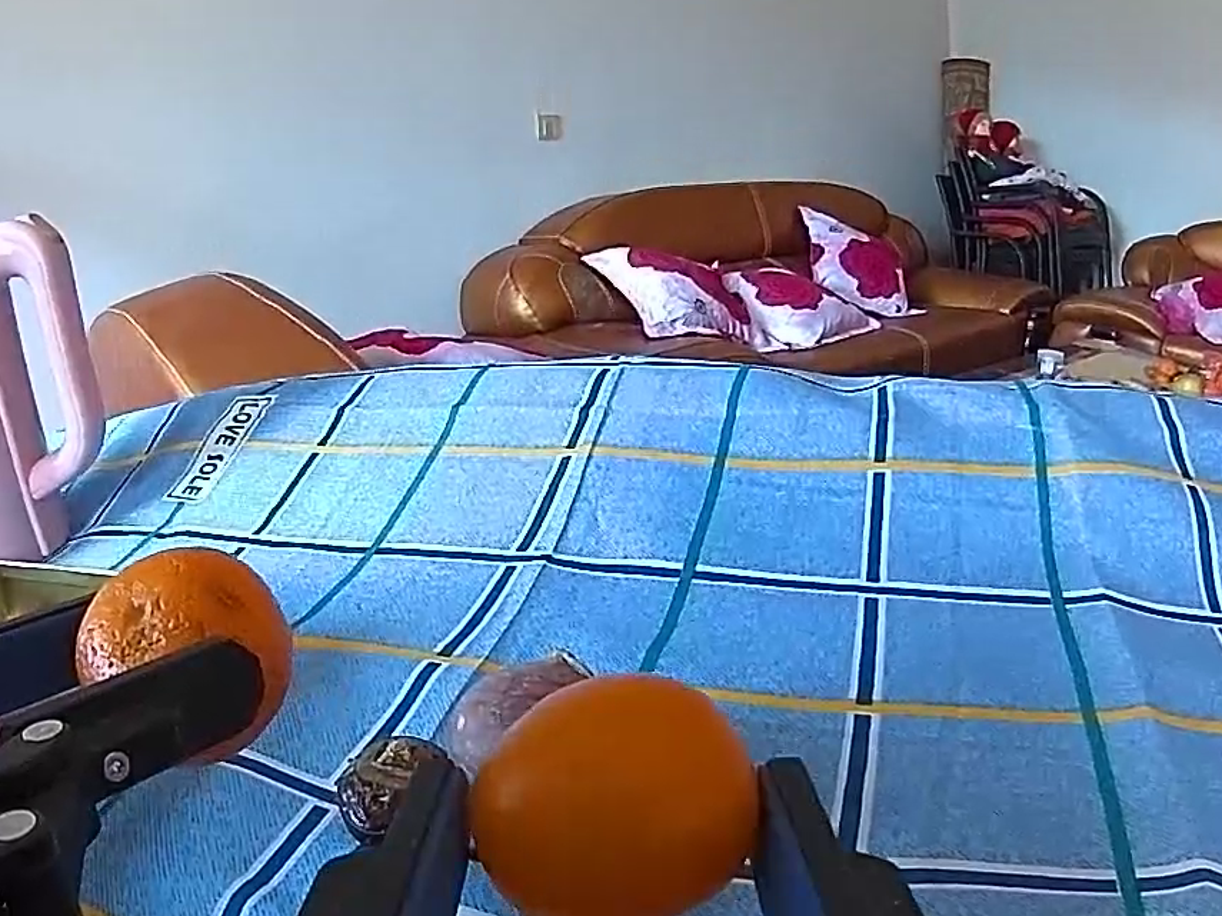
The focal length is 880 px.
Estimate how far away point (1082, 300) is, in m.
2.938
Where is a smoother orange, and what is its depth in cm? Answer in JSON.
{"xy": [615, 805], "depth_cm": 10.6}
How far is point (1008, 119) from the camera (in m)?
3.705
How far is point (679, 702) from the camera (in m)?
0.114
